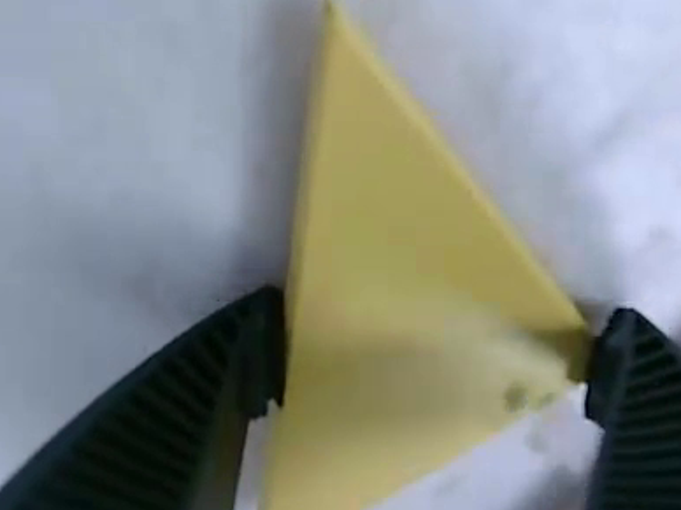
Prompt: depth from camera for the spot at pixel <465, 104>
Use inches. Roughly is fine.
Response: 4 inches

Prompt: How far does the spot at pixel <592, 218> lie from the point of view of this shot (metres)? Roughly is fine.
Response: 0.12 metres

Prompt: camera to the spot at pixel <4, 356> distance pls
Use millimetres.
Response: 131 millimetres

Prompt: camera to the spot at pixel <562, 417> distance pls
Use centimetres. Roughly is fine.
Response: 14 centimetres

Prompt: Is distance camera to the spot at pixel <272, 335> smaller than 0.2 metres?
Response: yes

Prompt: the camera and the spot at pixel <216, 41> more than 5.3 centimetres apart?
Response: yes

